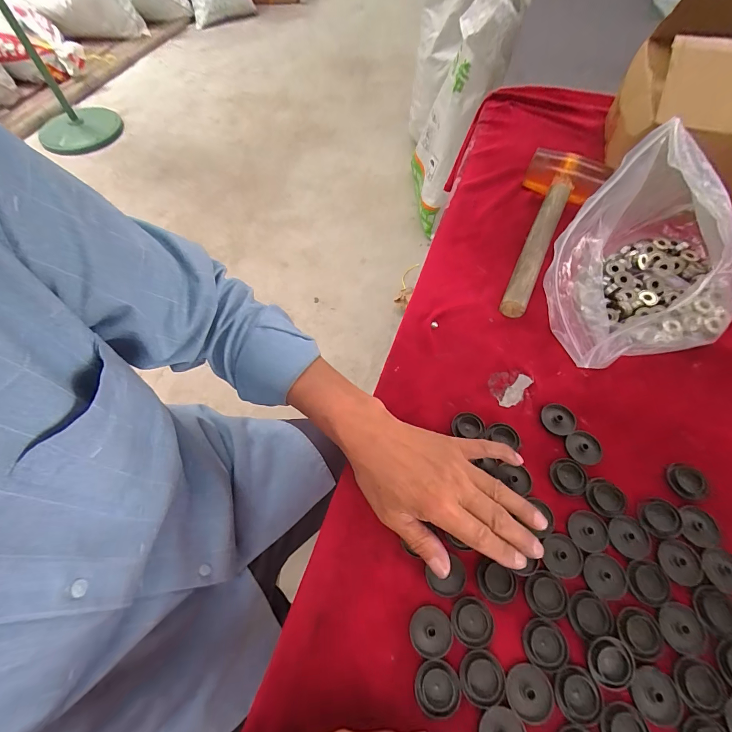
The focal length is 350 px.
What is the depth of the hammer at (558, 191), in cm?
46.9
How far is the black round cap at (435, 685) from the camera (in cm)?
26.2
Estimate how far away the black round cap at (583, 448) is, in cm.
34.5
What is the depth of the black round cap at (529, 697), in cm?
26.0
